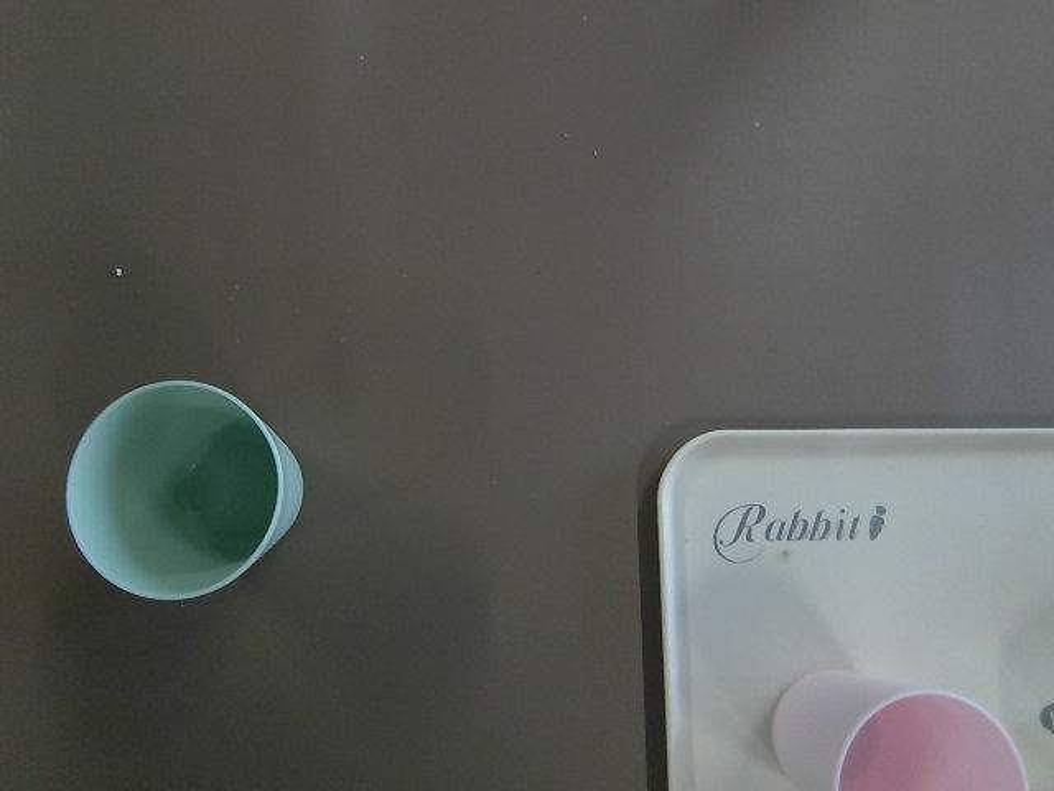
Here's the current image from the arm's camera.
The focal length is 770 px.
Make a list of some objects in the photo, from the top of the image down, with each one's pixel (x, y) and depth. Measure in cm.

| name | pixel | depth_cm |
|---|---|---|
| light green cup | [175, 490] | 34.7 |
| white tray | [926, 557] | 37.7 |
| pink cup | [834, 730] | 30.0 |

